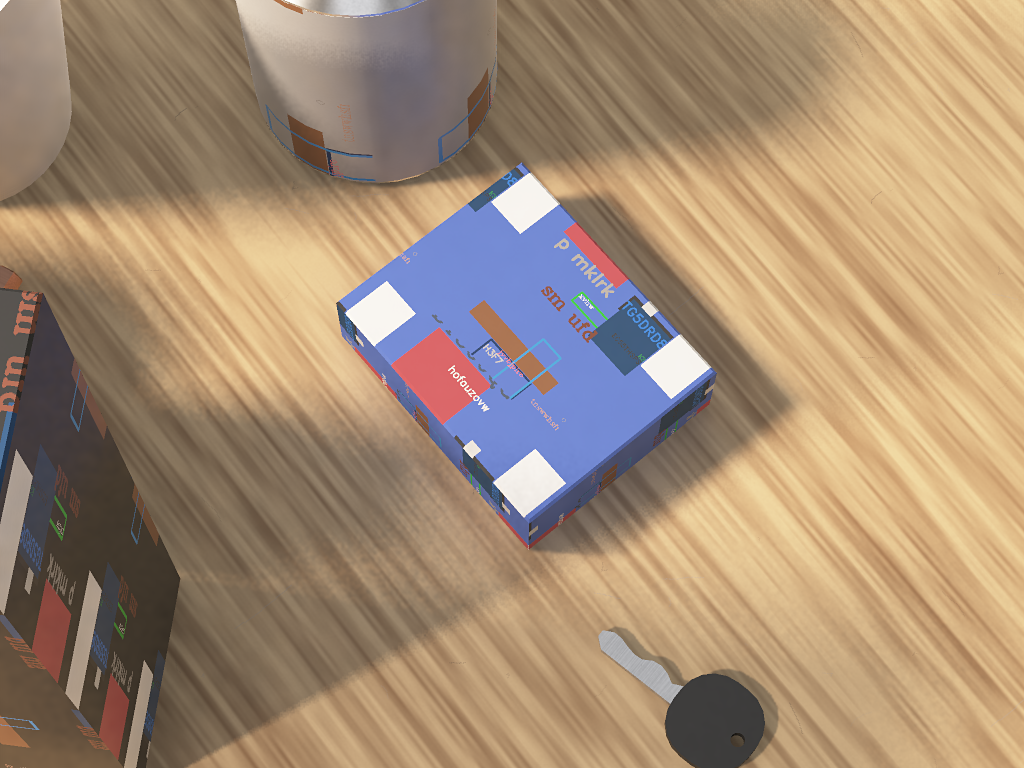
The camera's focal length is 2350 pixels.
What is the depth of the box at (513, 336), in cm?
67.7
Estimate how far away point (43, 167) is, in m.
0.708
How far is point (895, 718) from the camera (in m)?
0.655
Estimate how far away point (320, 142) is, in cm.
68.7
